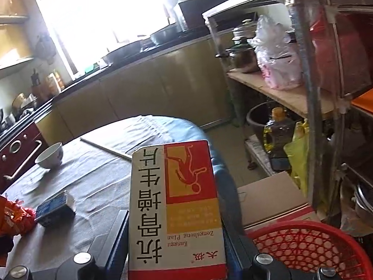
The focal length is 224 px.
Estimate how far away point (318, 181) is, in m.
0.50
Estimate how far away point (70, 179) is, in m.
0.57
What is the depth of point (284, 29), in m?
0.54
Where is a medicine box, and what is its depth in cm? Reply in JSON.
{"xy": [178, 213], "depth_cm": 10.2}
